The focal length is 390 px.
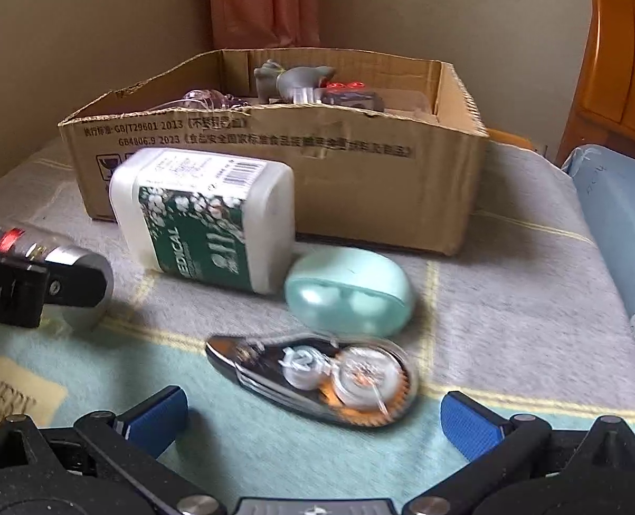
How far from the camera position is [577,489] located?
1.94 inches

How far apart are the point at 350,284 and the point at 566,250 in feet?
0.579

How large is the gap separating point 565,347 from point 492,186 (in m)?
0.166

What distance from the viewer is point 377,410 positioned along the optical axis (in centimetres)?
14.1

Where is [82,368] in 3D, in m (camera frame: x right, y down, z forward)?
(-0.112, 0.050, 0.157)

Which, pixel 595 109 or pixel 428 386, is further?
pixel 595 109

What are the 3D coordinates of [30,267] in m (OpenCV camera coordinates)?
(-0.086, 0.000, 0.096)

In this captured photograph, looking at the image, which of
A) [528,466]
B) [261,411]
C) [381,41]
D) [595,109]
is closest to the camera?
[528,466]

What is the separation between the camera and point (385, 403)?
0.141 metres

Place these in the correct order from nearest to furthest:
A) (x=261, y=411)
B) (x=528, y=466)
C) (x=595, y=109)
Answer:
(x=528, y=466) → (x=261, y=411) → (x=595, y=109)

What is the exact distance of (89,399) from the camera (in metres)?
0.145

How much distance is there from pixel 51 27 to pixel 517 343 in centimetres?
63.8

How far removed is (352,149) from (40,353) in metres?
0.190

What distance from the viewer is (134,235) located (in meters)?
0.188

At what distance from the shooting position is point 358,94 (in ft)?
1.101

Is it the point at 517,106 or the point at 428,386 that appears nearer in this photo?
the point at 428,386

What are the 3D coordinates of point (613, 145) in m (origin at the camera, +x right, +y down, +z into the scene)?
(0.755, -0.315, 0.771)

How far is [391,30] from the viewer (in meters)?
0.948

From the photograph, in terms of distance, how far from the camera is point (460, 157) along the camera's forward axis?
179 mm

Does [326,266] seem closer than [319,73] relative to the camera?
Yes

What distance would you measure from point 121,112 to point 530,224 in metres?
0.319

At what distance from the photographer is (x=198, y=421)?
14.2 centimetres

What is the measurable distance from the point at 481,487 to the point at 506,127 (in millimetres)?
1191
